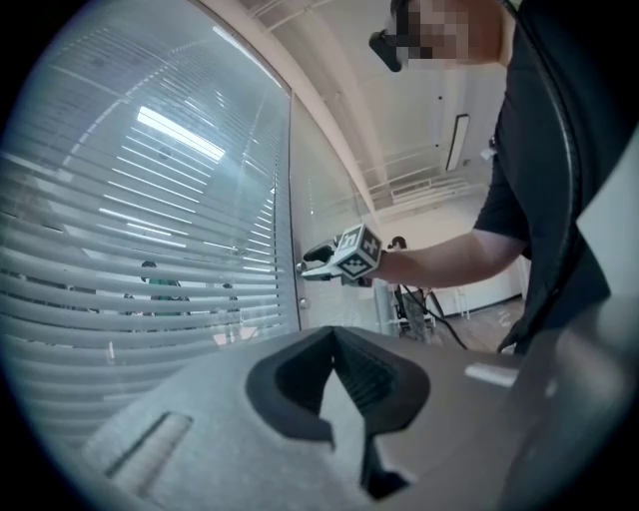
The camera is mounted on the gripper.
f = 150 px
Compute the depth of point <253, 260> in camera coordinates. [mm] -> I'd say 295 mm.
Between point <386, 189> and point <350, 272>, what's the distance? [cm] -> Roughly 344.7 cm in a straight line.
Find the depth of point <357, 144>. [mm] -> 2127 mm or so.
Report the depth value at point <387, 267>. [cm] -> That's 29.5 cm.
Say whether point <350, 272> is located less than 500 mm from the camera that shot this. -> Yes
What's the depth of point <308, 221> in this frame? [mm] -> The camera is 518 mm from point <308, 221>.
